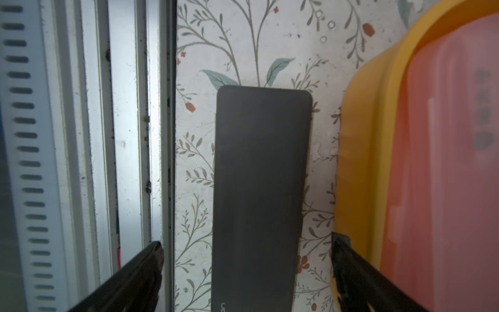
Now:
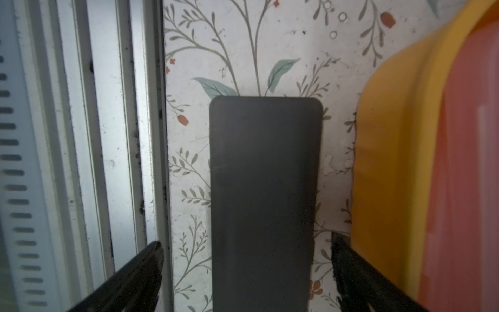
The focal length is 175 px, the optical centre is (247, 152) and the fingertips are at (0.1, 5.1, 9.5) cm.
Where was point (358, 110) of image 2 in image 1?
[343, 105]
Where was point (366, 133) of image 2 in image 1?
[348, 125]
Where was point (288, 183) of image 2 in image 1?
[281, 163]
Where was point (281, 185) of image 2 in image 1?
[275, 166]
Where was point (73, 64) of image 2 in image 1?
[92, 51]
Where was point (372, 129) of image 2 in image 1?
[353, 121]
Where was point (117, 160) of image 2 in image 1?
[128, 141]
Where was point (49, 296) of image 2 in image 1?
[55, 268]
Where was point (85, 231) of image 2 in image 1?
[94, 207]
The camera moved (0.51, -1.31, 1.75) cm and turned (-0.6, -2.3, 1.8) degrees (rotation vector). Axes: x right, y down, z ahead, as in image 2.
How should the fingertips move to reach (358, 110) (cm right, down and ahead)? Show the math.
In image 1: (343, 105)
Lens distortion: small
Corrected for the turn = (343, 105) rotated by (0.6, 2.3, -1.8) degrees = (351, 99)
Disparity in y = 99 - 110 = -11 px
Pixels from centre = 99 - 152 = -53 px
Depth = (focal length * move down - pixels from centre * move ahead) / disparity = (175 * (-1.31) - (-53) * 1.75) / (-11) = (-229.25 - (-92.75)) / (-11) = -136.5 / (-11) = 12.4 cm
Right of the camera: about 7.9 cm
Down from the camera: about -2.8 cm
From the fingertips = (right, down, depth) - fingertips = (7.9, -2.8, 12.4) - (0.1, 5.1, 9.5) = (7.8, -7.9, 2.9) cm
Between the fingers? no
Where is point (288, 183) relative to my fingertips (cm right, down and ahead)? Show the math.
In image 1: (281, 163)
Lens distortion: small
Corrected for the turn = (281, 163) rotated by (0.6, 2.3, -1.8) degrees = (289, 160)
Disparity in y = 160 - 183 = -23 px
Pixels from centre = 160 - 152 = 8 px
Depth = (focal length * move down - pixels from centre * move ahead) / disparity = (175 * (-1.31) - 8 * 1.75) / (-23) = (-229.25 - 14) / (-23) = -243.25 / (-23) = 10.6 cm
Right of the camera: about 2.5 cm
Down from the camera: about 1.7 cm
From the fingertips = (right, down, depth) - fingertips = (2.5, 1.7, 10.6) - (0.1, 5.1, 9.5) = (2.4, -3.4, 1.1) cm
Between the fingers? no
